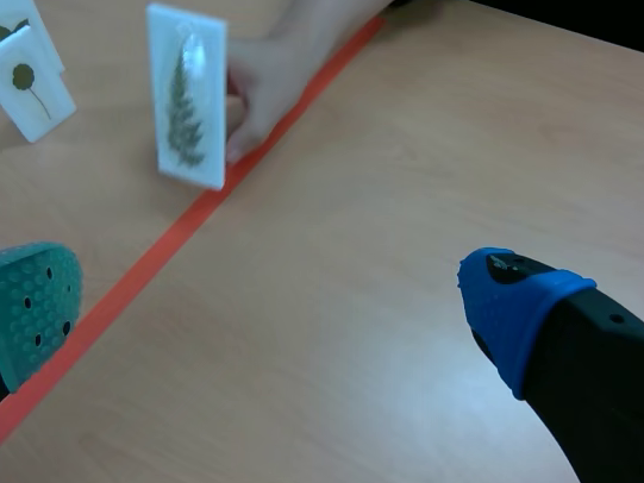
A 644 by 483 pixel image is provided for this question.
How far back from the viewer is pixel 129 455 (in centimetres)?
28.2

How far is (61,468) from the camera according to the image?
0.276 meters

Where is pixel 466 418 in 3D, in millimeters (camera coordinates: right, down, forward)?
(95, 117, 304)

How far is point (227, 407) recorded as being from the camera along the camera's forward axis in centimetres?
30.2

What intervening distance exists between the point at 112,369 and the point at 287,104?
0.241 meters

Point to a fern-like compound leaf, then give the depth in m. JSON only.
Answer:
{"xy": [185, 95], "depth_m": 0.323}

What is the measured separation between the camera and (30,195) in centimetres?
39.5

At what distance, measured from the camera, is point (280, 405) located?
0.999ft

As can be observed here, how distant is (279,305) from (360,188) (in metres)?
0.134

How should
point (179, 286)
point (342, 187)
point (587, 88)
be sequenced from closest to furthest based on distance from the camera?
point (179, 286), point (342, 187), point (587, 88)

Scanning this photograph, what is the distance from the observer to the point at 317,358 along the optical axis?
1.062 feet

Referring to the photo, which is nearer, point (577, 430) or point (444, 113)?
point (577, 430)

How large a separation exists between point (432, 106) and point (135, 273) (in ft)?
1.085

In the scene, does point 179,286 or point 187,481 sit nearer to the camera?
point 187,481

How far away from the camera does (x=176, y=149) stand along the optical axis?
1.144 feet

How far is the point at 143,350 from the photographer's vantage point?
0.321 m

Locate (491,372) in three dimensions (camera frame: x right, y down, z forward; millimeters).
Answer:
(118, 92, 323)
